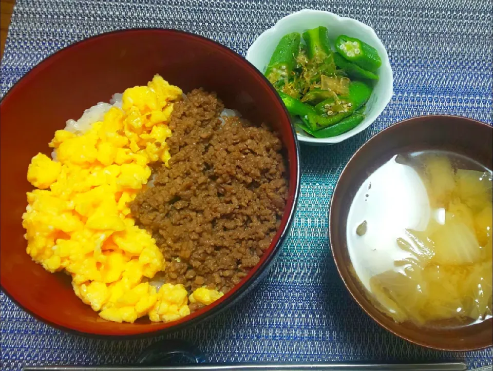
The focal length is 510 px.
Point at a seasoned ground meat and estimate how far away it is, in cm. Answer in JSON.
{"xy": [213, 196], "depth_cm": 27.0}
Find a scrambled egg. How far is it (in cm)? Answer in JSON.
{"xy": [102, 212], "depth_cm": 25.8}
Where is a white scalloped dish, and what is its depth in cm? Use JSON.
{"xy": [334, 31], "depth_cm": 31.0}
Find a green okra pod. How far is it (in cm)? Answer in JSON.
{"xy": [336, 127], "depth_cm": 30.0}
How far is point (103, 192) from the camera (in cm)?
26.2
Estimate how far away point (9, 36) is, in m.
0.328
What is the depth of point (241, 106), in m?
0.291
